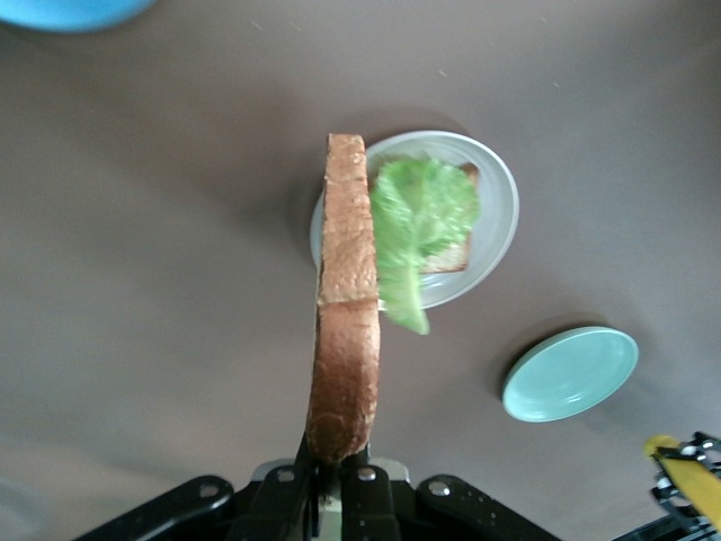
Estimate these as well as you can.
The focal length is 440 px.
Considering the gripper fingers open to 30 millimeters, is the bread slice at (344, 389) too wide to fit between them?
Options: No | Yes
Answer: No
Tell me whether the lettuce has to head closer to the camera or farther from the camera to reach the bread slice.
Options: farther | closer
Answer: closer
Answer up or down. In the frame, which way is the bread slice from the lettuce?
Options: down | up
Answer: down
